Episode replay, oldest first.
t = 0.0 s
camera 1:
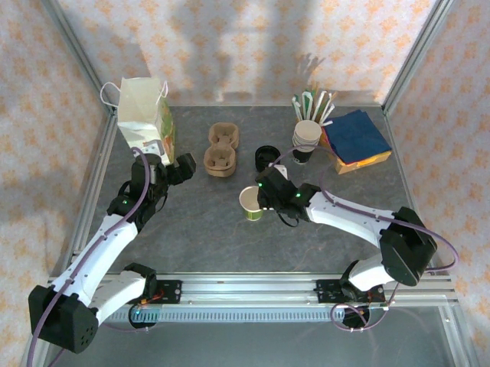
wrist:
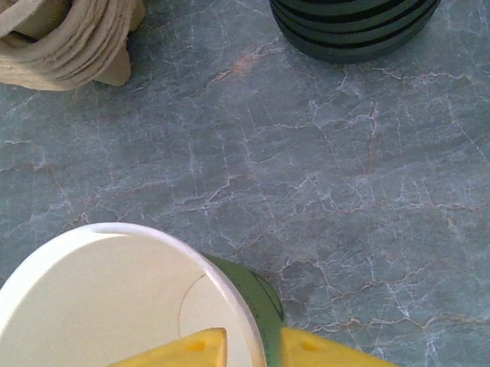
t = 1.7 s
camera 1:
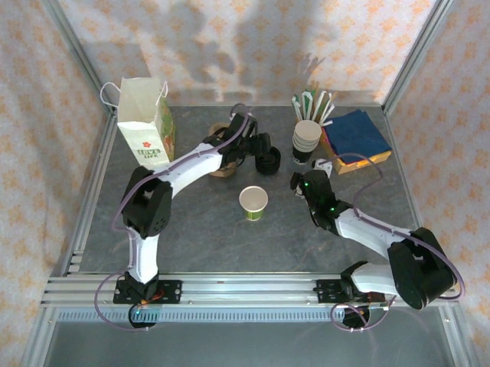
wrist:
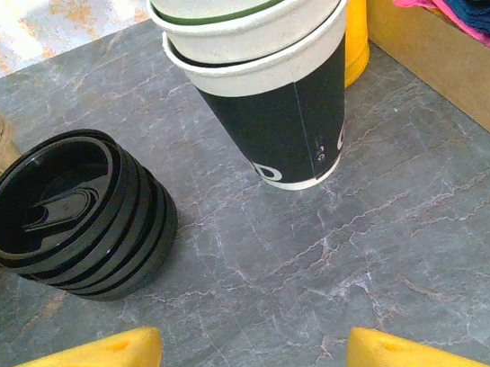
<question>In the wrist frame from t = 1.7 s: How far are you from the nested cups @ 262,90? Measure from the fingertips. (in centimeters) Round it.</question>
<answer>10</answer>
